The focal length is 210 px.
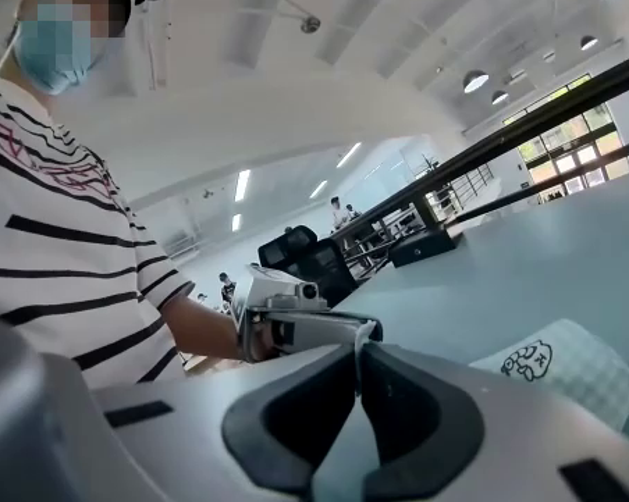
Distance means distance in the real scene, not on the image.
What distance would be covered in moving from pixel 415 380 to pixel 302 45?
397.9 centimetres

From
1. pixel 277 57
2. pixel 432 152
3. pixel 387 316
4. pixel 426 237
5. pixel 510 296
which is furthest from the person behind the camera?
pixel 432 152

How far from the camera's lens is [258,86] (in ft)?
8.241

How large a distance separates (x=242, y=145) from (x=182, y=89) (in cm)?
106.2

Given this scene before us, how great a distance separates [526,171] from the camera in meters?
3.513

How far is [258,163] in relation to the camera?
8.647ft

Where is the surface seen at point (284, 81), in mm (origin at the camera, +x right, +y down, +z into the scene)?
(-557, -2545, 2686)

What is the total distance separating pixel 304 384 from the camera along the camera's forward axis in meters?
0.072

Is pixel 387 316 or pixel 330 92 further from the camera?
pixel 330 92

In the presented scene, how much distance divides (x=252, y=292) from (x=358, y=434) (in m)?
0.205

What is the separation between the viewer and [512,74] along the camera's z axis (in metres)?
2.763

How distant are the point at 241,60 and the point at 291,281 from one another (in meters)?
3.549

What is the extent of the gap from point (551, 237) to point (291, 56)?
3.869 metres

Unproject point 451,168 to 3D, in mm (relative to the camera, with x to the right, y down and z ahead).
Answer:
(510, -313, 653)

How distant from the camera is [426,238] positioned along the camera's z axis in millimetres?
623

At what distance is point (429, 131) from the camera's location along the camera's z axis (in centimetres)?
410.7

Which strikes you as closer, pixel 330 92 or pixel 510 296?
pixel 510 296

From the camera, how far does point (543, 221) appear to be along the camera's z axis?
0.323 meters

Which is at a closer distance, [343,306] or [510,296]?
[510,296]

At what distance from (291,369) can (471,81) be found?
15.002 ft

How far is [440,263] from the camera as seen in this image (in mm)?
532

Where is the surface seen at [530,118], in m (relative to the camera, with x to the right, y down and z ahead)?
(0.638, -0.406, 0.358)

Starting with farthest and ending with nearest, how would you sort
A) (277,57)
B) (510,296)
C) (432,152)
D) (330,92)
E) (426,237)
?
(432,152)
(330,92)
(277,57)
(426,237)
(510,296)
